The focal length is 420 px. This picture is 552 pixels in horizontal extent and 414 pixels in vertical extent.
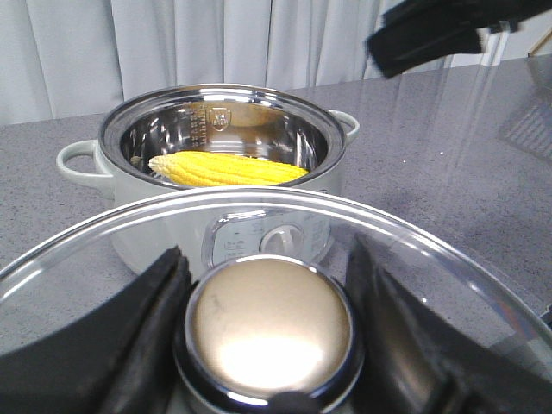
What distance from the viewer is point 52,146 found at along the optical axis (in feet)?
2.067

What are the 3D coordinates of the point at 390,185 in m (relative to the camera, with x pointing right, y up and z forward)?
(0.162, 0.003, 0.603)

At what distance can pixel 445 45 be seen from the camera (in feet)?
0.875

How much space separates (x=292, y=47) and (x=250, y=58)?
9.9 cm

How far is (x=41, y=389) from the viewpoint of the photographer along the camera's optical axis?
0.059 metres

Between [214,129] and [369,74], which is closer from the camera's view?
[214,129]

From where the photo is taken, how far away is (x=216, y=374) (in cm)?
8.4

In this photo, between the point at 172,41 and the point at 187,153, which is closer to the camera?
the point at 187,153

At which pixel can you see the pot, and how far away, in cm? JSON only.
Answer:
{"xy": [129, 191], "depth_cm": 34.3}

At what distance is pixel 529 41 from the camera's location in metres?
1.221

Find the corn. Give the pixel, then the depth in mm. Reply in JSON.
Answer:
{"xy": [228, 168], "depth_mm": 431}

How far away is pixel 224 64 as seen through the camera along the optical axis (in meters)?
0.816

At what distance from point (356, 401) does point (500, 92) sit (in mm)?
1052

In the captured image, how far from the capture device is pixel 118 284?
1.288ft

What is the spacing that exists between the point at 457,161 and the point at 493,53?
65.3 centimetres

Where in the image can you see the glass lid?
(414, 250)

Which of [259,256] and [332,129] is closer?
[259,256]

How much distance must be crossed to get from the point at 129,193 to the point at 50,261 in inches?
7.49

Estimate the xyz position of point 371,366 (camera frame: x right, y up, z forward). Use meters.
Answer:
(0.020, -0.039, 0.092)

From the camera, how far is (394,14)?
27.7cm
